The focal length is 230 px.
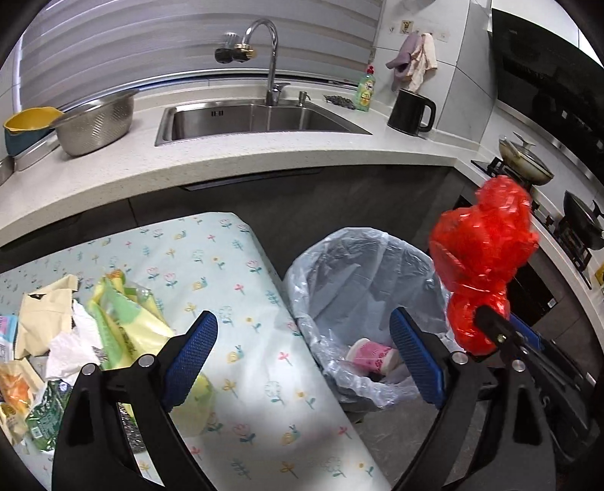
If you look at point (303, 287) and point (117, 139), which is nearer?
point (303, 287)

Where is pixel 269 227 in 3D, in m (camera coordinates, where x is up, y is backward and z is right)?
(0.041, -0.549, -0.076)

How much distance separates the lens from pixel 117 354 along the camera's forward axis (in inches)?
4.53

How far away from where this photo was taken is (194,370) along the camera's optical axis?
8.3 centimetres

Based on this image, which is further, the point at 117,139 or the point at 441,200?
the point at 441,200

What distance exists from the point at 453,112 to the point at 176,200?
1.049m

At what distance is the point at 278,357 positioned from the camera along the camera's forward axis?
215 millimetres

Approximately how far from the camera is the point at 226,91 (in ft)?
2.360

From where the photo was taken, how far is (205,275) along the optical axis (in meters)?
0.270

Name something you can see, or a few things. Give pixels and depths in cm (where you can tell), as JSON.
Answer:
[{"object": "pale plastic bag", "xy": [362, 272], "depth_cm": 40.5}, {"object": "black kettle", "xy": [409, 112], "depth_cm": 68.7}, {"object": "pale L-shaped counter", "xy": [240, 157], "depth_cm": 37.9}, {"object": "steel sink", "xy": [248, 119], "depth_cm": 76.8}, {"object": "pink paper cup", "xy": [371, 357]}, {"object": "flowered cloth", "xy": [232, 287], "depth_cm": 26.6}]

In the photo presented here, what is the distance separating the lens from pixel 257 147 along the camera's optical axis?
1.334ft

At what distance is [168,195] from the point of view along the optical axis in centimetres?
36.3

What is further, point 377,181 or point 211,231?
point 377,181

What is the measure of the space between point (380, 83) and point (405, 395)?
3.967ft

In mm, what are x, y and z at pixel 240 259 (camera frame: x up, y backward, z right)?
(-18, -297, -79)

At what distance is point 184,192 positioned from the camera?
37.6cm

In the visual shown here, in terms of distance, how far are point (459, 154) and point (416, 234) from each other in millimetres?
421

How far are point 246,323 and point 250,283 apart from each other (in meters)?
0.053
